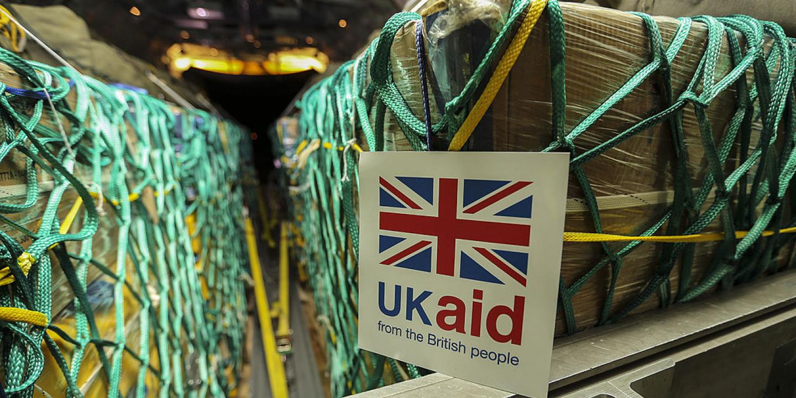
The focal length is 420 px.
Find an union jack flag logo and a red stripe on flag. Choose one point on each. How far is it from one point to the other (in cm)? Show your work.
Union jack flag logo: pixel (457, 226), depth ≈ 57.8 cm
Red stripe on flag: pixel (497, 197), depth ≈ 54.8 cm
Difference in the image plane ≈ 6.3 cm
Depth difference = 57.8 − 54.8 = 3.0 cm
Straight-line distance = √(difference in the image plane² + depth difference²) = √(6.3² + 3.0²) = 7.0 cm
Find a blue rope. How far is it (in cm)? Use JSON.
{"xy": [423, 83], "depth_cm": 57.5}
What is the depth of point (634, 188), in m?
0.689
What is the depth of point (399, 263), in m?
0.636
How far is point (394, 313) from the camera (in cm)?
65.1
